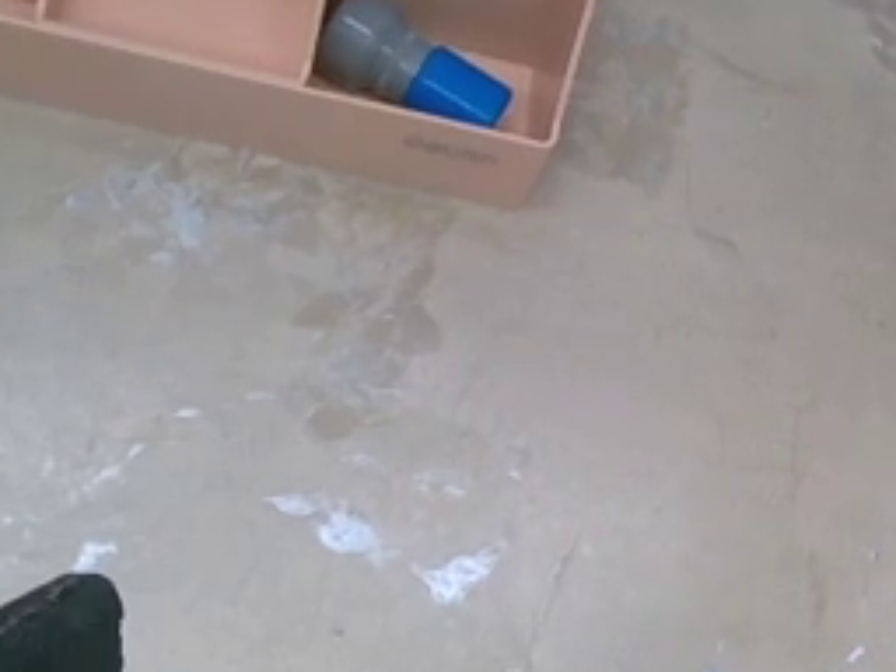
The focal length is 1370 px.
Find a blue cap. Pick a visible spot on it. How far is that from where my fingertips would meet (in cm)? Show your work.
Where the fingertips would meet: pixel (519, 602), depth ≈ 14.8 cm
Blue cap: pixel (449, 89), depth ≈ 45.9 cm
Forward = object depth - fingertip depth = 45.9 - 14.8 = 31.1 cm
Right of the fingertips ≈ -4.1 cm
Down from the fingertips ≈ -12.0 cm
Distance = √(forward² + right² + down²) = √(31.1² + (-4.1)² + (-12.0)²) = 33.6 cm
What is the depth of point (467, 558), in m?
0.425
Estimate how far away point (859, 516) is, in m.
0.476
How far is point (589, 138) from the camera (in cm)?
50.2
